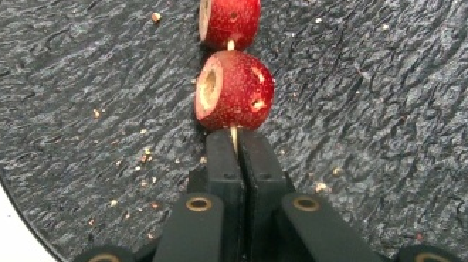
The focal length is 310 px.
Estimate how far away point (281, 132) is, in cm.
12.5
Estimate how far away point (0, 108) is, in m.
0.109
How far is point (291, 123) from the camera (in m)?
0.127
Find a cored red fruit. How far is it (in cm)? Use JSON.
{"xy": [234, 81], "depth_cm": 9.4}
